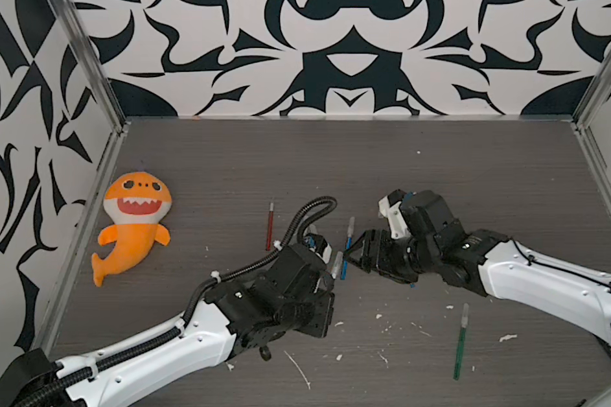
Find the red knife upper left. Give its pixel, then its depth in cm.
(268, 228), 102.4 cm
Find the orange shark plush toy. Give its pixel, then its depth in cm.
(136, 203), 97.1 cm
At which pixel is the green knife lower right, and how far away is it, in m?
(462, 330), 0.888 m
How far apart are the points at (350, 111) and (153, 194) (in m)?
0.528
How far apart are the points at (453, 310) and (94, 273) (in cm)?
68.3
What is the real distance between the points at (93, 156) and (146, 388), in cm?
83.3
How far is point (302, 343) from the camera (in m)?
0.882
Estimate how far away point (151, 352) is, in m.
0.487
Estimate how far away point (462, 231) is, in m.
0.703
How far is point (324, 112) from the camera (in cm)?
126.3
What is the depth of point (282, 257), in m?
0.638
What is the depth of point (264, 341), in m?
0.611
